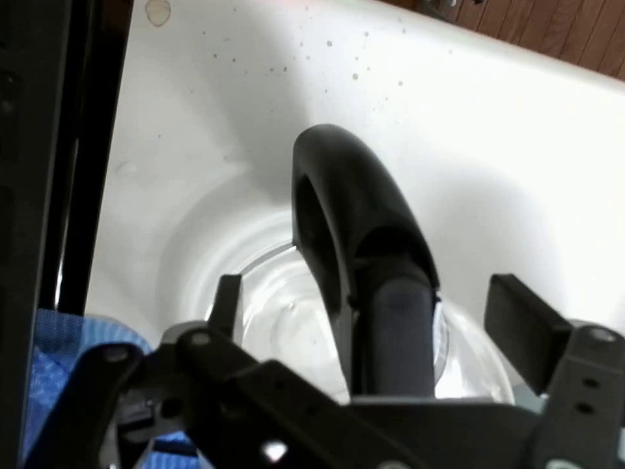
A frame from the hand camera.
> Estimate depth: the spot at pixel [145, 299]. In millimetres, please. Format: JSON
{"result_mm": 276}
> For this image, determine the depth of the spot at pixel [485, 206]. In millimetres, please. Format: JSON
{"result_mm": 296}
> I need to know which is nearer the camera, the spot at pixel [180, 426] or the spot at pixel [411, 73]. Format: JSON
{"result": "spot at pixel [180, 426]"}
